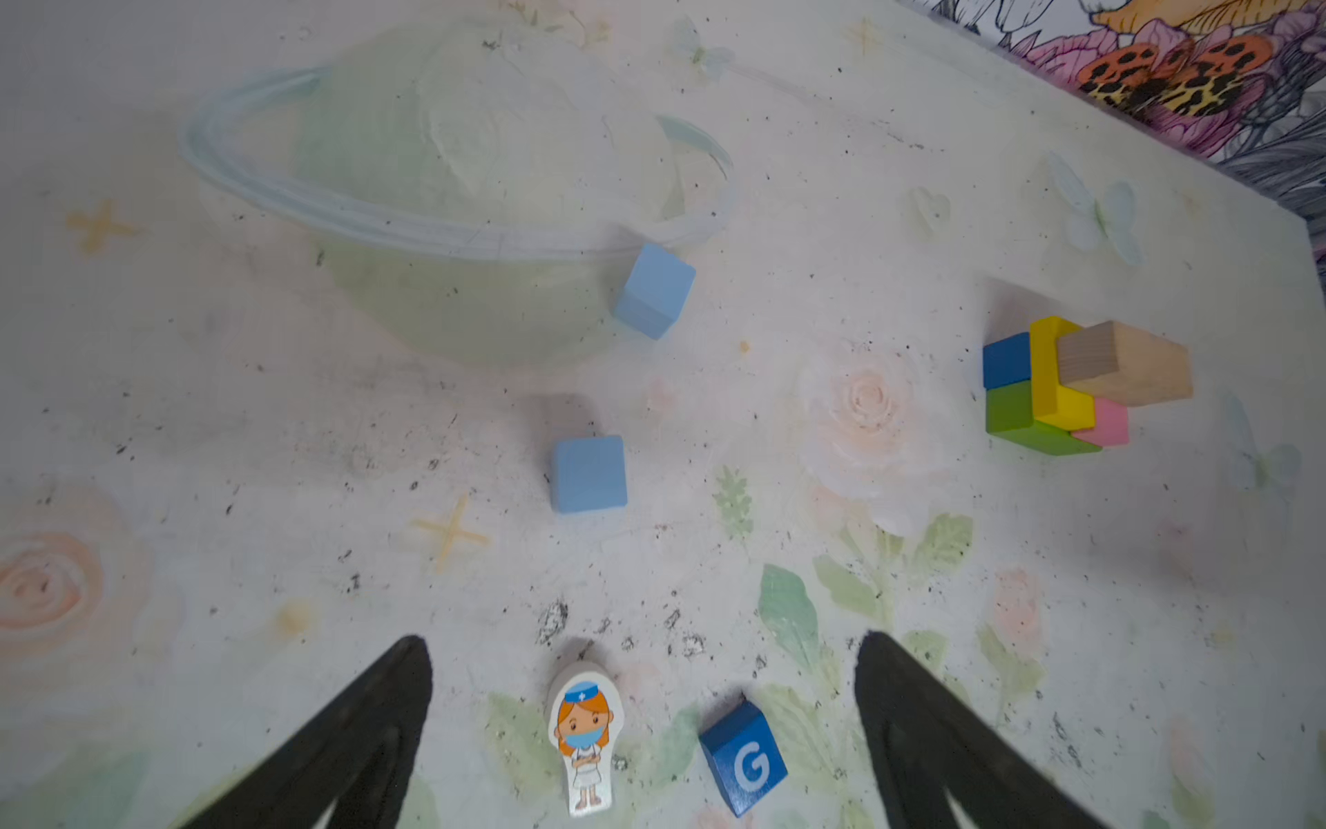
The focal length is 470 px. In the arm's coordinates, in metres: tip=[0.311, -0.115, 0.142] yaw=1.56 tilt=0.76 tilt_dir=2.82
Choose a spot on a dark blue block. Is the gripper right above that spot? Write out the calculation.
Dark blue block: at (1005, 360)
Spot straight below the gripper: (563, 590)
Error right in the image ≈ 0.284 m
Error up in the image ≈ 0.126 m
Image right, in the arm's axes = (cos(yaw), sin(yaw)) = (cos(1.56), sin(1.56)) = (0.011, 1.000)
Image up, in the arm's axes = (-sin(yaw), cos(yaw)) = (-1.000, 0.011)
Move = error right * image right + error up * image up = 0.284 * (0.011, 1.000) + 0.126 * (-1.000, 0.011) = (-0.123, 0.285) m
Target = tip + move = (0.311, -0.115) + (-0.123, 0.285) = (0.188, 0.170) m
Distance to move = sqrt((-0.123)^2 + 0.285^2) = 0.310 m
Lined up (within 0.02 m)? 0.310 >= 0.02, so no
